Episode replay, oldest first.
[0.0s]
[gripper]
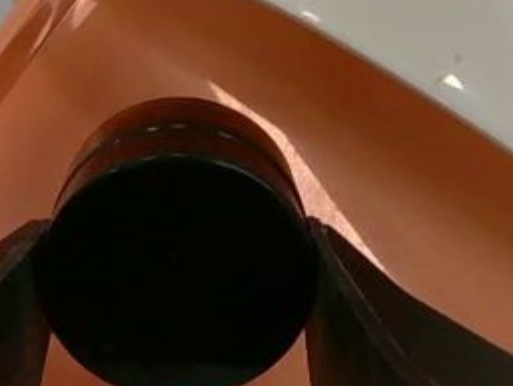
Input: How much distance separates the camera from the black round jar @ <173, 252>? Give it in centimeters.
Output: About 13.2 centimeters.
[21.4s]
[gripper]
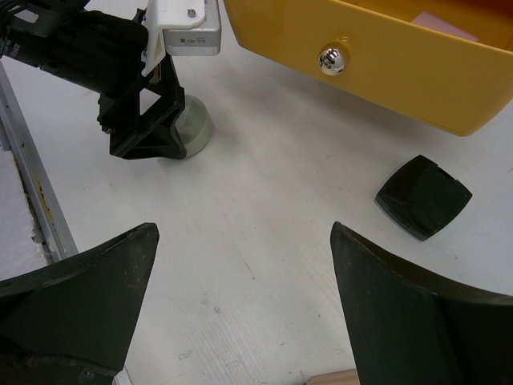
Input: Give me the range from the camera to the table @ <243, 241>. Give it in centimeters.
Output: 33.4 centimeters from the camera.
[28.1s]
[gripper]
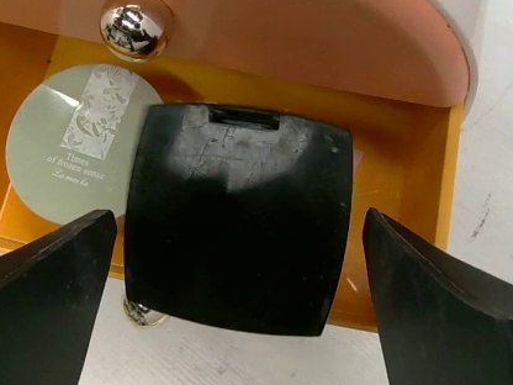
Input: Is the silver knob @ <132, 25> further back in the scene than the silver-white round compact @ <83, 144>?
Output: No.
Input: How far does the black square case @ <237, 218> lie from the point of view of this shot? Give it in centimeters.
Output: Roughly 14.1 centimeters.
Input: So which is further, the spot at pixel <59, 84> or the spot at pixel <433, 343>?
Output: The spot at pixel <59, 84> is further away.
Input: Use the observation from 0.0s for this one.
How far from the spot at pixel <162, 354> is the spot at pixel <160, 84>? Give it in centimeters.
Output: About 7.7 centimeters.
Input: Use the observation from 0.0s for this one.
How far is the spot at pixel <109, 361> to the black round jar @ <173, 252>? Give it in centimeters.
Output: Approximately 2.4 centimeters.
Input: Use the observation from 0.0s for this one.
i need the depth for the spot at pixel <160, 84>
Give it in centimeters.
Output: Approximately 19.3 centimeters.
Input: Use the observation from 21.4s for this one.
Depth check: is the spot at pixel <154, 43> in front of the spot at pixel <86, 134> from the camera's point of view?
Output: Yes.
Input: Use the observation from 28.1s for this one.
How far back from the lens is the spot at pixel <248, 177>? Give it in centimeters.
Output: The depth is 14.0 centimeters.
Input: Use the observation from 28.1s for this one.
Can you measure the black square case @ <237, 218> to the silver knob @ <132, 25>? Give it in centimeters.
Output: About 6.7 centimeters.
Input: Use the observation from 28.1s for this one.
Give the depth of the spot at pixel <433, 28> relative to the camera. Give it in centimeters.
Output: 13.4 centimeters or so.
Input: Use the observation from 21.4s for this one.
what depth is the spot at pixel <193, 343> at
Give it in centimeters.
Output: Roughly 30.6 centimeters.
